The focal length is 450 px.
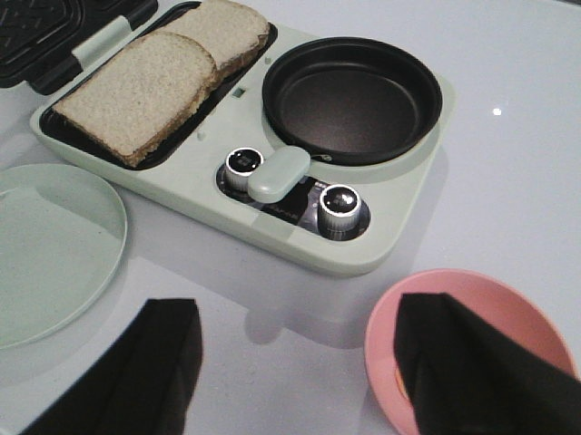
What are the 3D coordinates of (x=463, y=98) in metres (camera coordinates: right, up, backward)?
(0.207, 0.128, -0.531)

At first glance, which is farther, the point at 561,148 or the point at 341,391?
the point at 561,148

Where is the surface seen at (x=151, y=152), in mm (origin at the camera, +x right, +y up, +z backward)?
(-119, 47, -390)

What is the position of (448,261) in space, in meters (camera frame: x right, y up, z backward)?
(0.141, -0.048, -0.396)

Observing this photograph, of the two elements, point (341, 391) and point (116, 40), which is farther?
point (116, 40)

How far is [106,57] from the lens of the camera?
0.472 m

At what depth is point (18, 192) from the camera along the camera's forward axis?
433 mm

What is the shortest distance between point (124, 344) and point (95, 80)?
387mm

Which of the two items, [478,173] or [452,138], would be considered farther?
[452,138]

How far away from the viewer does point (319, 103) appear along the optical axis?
43.4cm

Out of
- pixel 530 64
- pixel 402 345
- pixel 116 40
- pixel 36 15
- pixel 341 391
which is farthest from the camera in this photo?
pixel 530 64

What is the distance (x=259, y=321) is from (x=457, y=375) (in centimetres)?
29.3

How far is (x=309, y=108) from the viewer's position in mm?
430

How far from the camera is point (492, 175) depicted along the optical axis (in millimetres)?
459

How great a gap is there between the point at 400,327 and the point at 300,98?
35.9cm

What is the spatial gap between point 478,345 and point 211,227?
34.7 centimetres

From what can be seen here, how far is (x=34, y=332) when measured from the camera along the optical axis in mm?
342

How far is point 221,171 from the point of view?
0.378m

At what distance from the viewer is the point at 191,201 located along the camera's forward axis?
0.364m

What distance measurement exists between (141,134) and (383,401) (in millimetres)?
278

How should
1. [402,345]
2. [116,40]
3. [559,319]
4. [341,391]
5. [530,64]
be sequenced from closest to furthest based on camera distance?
[402,345], [341,391], [559,319], [116,40], [530,64]

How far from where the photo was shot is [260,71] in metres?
0.460

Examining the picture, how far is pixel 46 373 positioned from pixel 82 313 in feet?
0.163
